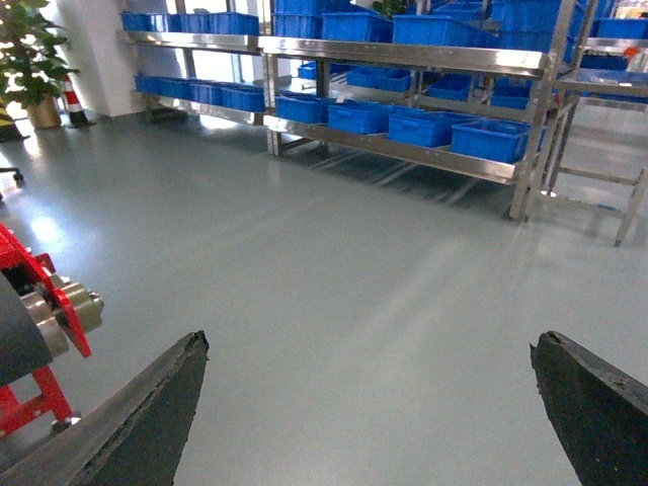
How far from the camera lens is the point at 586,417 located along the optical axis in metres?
0.082

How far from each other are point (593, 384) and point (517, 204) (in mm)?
2515

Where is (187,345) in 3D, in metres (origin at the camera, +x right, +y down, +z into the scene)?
(-0.032, 0.021, 0.091)

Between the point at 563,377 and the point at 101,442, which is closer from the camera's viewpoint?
the point at 101,442

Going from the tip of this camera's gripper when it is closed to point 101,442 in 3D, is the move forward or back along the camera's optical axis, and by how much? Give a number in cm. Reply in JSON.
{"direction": "back", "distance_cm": 3.8}

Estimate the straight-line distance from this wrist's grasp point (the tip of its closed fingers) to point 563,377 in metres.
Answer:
0.045

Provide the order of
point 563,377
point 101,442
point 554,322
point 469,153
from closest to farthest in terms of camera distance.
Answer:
point 101,442 → point 563,377 → point 554,322 → point 469,153

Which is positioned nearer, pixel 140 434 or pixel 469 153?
pixel 140 434

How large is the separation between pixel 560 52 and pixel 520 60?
0.194 meters

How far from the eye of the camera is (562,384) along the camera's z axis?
9.0 centimetres

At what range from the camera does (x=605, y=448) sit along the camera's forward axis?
0.078 m

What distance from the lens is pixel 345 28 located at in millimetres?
2413

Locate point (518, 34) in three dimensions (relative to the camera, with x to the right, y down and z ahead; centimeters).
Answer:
(107.9, -125.2, 231.1)

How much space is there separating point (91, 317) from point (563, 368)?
550 mm

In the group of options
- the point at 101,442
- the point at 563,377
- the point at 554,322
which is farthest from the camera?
the point at 554,322

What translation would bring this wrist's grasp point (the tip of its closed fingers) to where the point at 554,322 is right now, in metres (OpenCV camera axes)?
(0.886, 0.257, 1.517)

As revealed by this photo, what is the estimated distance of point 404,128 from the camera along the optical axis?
2508 mm

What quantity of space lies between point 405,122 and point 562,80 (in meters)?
0.848

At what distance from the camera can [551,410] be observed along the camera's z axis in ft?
0.302

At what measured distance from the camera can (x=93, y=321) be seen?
0.513m

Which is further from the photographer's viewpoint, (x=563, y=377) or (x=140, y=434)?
(x=563, y=377)

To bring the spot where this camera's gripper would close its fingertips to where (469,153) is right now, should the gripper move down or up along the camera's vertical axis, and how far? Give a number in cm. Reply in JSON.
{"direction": "up", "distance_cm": 58.8}

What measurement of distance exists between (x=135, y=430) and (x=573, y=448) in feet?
0.292

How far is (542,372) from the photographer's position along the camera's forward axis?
3.93 inches

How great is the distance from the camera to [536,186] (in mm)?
2295

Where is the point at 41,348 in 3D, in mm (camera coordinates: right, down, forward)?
(-333, 110, 465)

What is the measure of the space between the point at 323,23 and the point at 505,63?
47.96 inches
